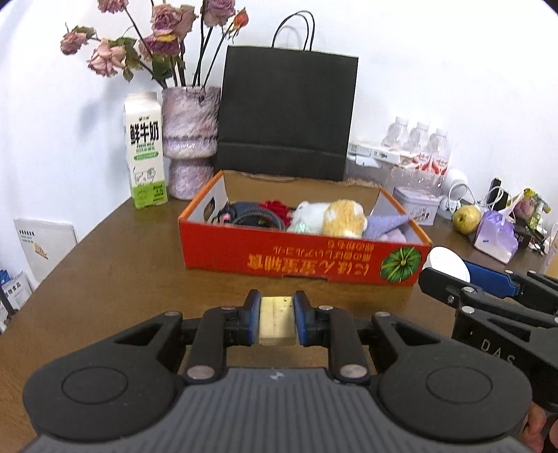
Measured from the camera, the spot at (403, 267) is 0.31m away.
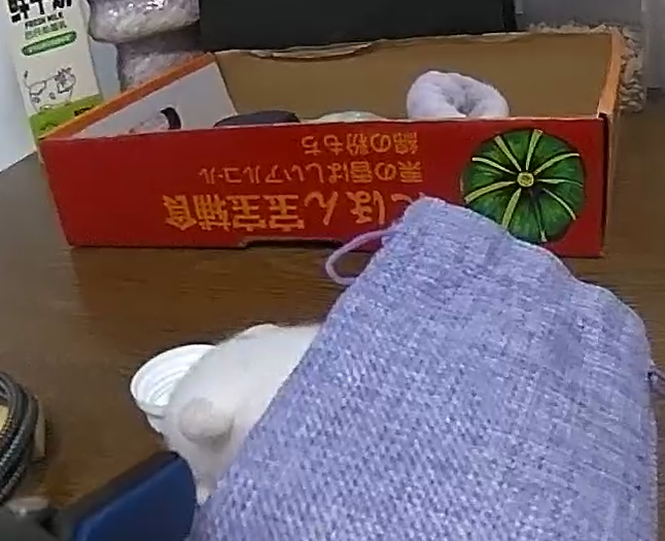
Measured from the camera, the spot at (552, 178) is 0.33m away.
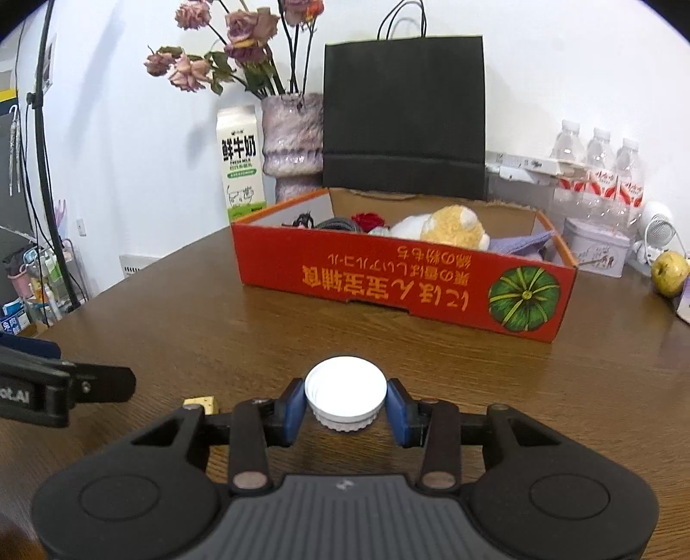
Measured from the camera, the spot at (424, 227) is 0.30m away.
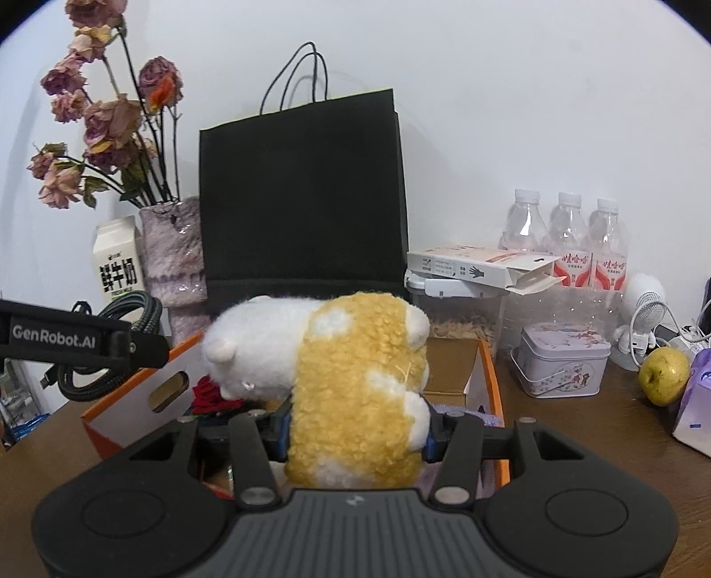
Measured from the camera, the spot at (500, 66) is 0.31m away.
